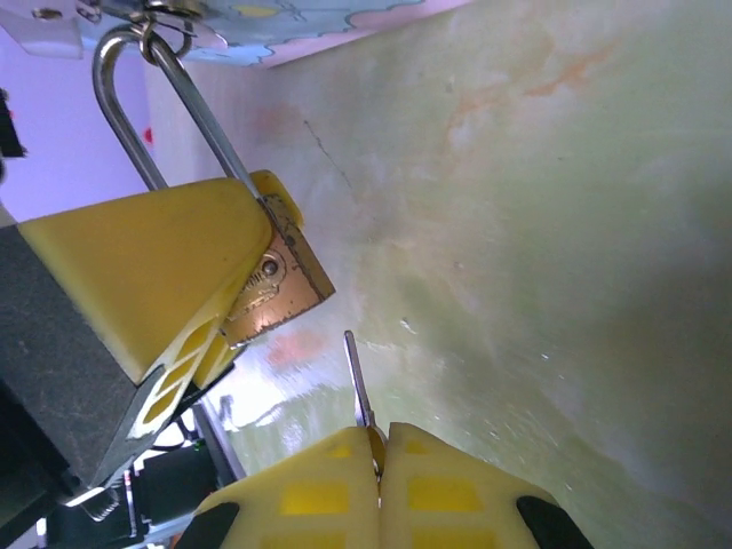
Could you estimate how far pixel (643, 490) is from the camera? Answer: 6.3 cm, roughly.
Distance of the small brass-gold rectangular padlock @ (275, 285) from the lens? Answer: I'd estimate 9.5 cm.
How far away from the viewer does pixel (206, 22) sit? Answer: It's 10.0 cm away.
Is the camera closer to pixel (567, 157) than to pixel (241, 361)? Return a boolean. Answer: true
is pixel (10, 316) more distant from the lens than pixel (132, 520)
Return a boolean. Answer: false
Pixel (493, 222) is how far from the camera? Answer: Its depth is about 8.1 cm.
